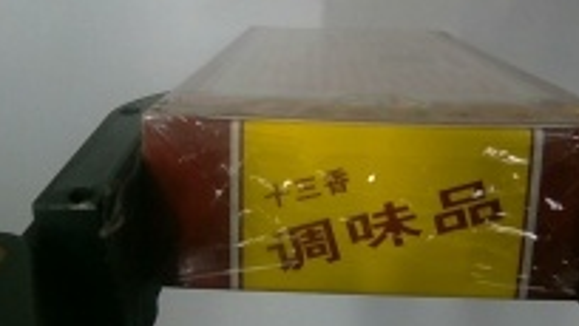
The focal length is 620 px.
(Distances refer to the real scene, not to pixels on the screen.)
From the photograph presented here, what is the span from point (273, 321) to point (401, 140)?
9.44 inches

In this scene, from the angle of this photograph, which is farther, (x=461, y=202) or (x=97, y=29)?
(x=97, y=29)

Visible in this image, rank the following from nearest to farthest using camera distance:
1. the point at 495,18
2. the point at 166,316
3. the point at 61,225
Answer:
the point at 61,225
the point at 495,18
the point at 166,316

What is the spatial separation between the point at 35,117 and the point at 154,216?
0.219 meters

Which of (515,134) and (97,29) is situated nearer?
(515,134)

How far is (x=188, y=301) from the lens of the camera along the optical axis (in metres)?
0.292

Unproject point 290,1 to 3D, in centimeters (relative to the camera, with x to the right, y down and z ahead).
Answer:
(0.1, -6.8, 25.5)

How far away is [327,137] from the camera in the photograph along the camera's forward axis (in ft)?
0.221

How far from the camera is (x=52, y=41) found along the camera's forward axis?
26.2cm

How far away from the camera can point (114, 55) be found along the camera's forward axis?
0.263m

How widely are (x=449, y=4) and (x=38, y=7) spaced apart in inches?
6.85

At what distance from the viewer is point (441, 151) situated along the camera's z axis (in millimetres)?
68

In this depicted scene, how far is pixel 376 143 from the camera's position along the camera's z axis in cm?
6.7

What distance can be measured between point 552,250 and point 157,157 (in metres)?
0.047

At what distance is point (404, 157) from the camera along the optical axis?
67mm

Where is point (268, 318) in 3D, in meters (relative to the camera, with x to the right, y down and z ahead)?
(-0.010, 0.072, 0.294)

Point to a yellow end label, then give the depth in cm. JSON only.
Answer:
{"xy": [381, 208], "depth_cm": 6.9}

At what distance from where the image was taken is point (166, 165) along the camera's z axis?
0.234ft
